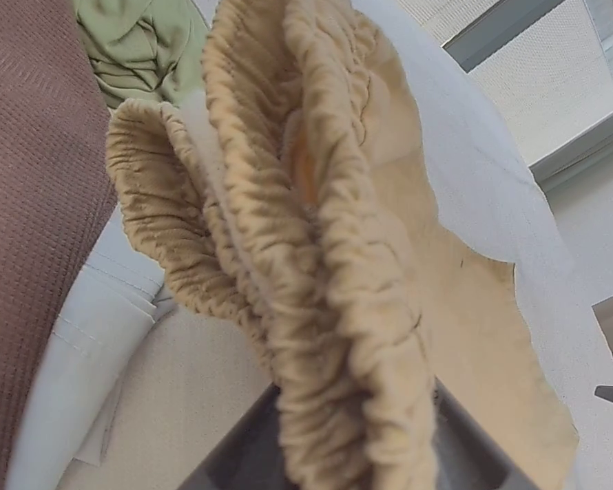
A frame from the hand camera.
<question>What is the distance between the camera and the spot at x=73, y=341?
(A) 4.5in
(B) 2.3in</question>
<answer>(A)</answer>
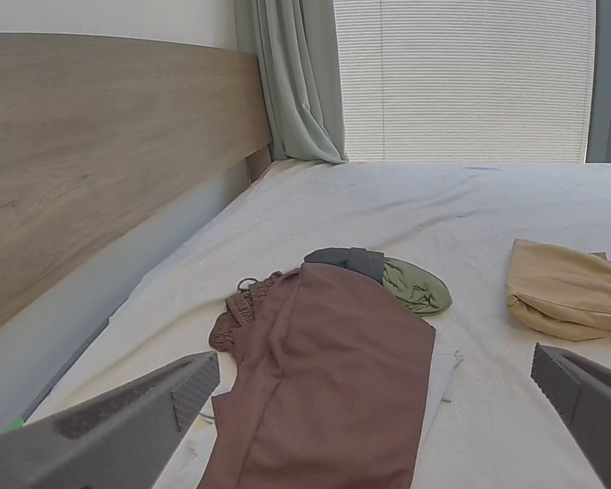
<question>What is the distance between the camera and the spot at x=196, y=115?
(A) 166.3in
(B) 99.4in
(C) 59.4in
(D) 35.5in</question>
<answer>(D)</answer>
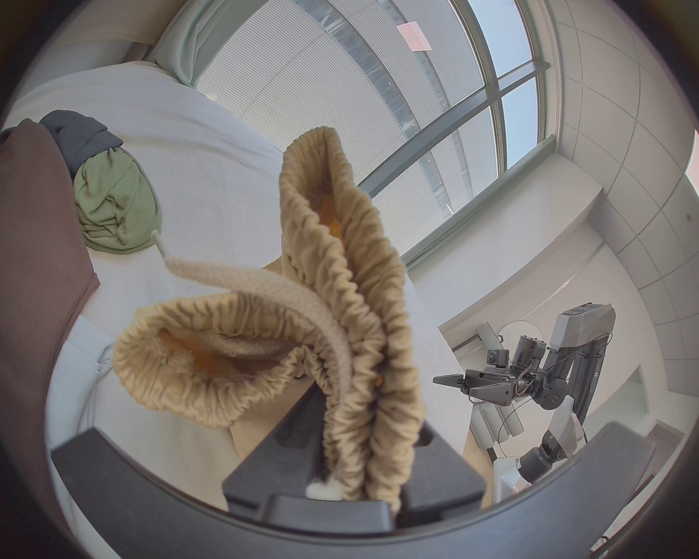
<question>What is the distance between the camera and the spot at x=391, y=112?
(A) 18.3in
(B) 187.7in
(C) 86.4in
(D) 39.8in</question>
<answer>(D)</answer>
